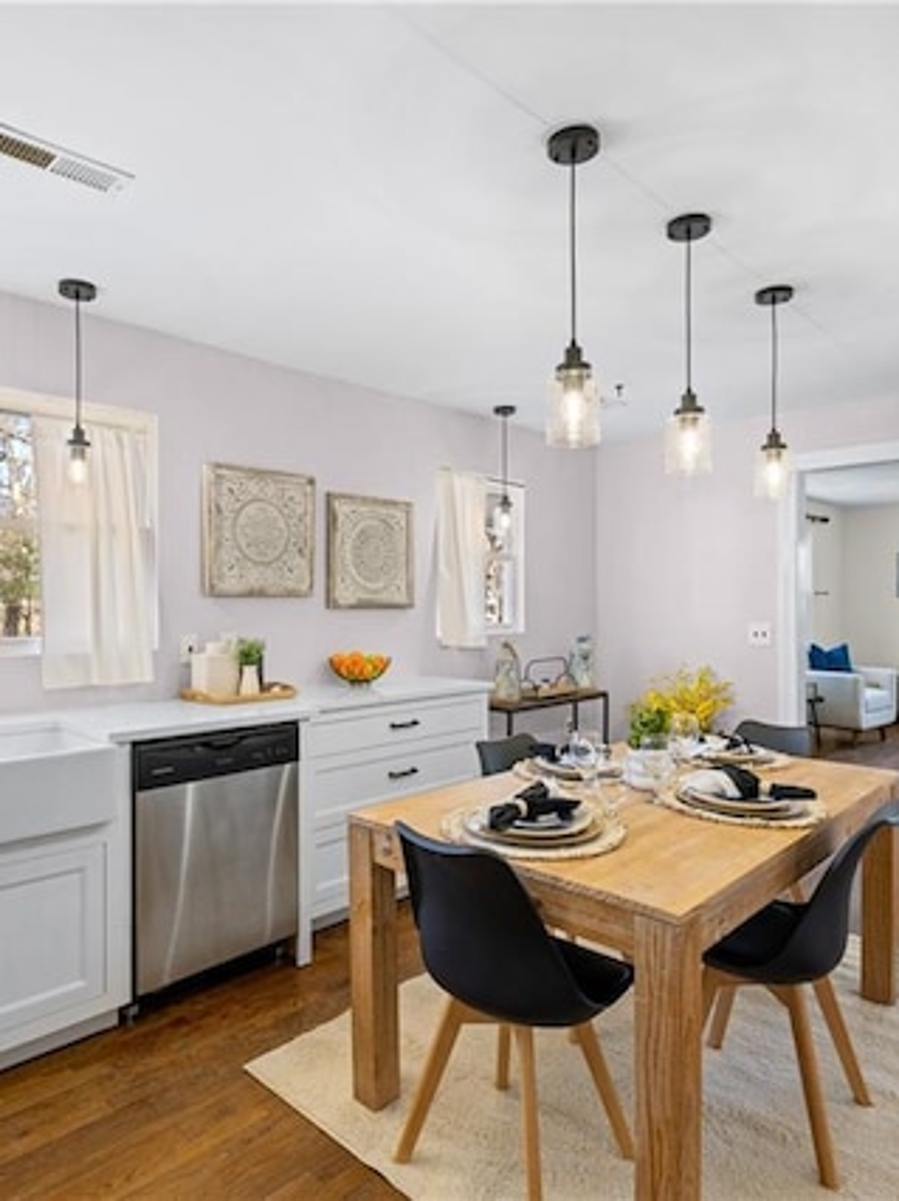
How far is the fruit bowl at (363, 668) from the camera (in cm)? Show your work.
Edges: (326, 663), (392, 663)
True span ≈ 30.8 cm
Span in pixels = 392 − 326 = 66 px
Focal length ≈ 790 px
Distance from the camera = focal length × true span ÷ span in pixels = 790 × 30.8 ÷ 66 = 368.7 cm
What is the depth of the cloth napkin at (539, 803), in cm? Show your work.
Edges: (486, 816), (581, 803)
True span ≈ 23.4 cm
Span in pixels = √((581 − 486)² + (816 − 803)²) = 96 px
Distance from the camera = focal length × true span ÷ span in pixels = 790 × 23.4 ÷ 96 = 192.6 cm
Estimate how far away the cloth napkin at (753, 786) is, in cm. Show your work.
Edges: (687, 782), (815, 793)
True span ≈ 35.7 cm
Span in pixels = √((815 − 687)² + (793 − 782)²) = 128 px
Distance from the camera = focal length × true span ÷ span in pixels = 790 × 35.7 ÷ 128 = 220.3 cm
